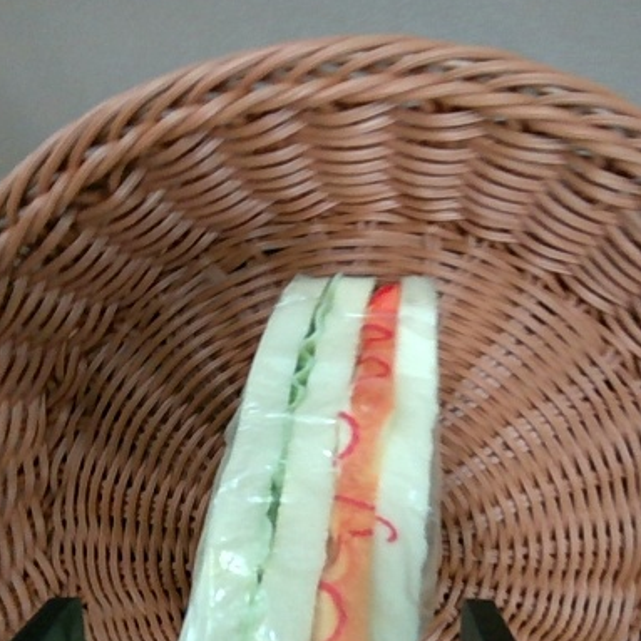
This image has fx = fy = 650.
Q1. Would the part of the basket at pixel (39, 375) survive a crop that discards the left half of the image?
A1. no

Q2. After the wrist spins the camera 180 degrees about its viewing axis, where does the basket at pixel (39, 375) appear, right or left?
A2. right

